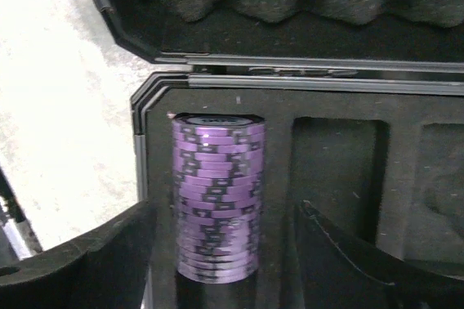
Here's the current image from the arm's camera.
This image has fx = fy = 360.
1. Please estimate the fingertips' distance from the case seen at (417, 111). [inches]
About 3.4 in straight-line.
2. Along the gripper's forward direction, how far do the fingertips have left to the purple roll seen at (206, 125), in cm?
Approx. 1.8 cm.
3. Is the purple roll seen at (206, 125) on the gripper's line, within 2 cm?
no
